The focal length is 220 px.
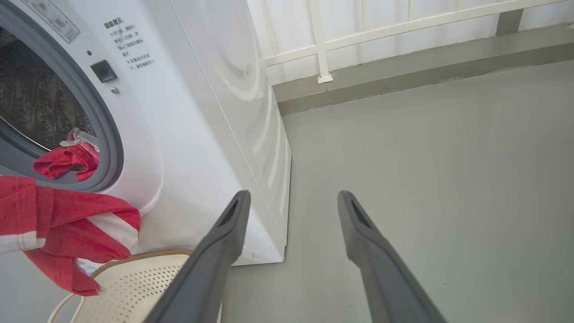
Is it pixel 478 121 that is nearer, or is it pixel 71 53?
pixel 71 53

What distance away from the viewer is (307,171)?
75.4 cm

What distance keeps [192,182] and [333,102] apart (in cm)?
88.9

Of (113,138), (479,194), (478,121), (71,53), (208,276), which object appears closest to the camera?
(208,276)

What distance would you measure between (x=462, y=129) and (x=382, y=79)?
41.5cm

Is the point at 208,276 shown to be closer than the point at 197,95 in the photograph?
Yes

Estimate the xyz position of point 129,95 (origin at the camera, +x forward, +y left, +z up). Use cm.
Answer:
(26.8, 19.2, 10.5)

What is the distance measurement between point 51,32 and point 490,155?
3.008ft

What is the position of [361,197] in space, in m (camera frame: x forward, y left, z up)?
(0.616, -0.212, -0.047)

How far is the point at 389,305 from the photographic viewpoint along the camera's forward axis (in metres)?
0.058

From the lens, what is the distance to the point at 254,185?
1.293ft

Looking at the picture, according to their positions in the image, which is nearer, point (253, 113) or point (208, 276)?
point (208, 276)

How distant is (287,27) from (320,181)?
0.801 m

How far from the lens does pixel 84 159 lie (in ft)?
1.350

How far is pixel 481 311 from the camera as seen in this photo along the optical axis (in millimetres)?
365

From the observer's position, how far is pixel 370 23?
99.4cm

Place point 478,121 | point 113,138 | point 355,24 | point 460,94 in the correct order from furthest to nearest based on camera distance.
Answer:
point 355,24 > point 460,94 > point 478,121 > point 113,138

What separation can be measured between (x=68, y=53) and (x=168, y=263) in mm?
409

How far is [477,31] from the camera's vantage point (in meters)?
1.038

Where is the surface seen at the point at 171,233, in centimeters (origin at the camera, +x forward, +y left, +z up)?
(44.1, 22.8, -10.7)

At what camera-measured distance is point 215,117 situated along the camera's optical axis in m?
0.291

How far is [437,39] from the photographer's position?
1076 mm

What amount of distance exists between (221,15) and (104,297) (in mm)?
628
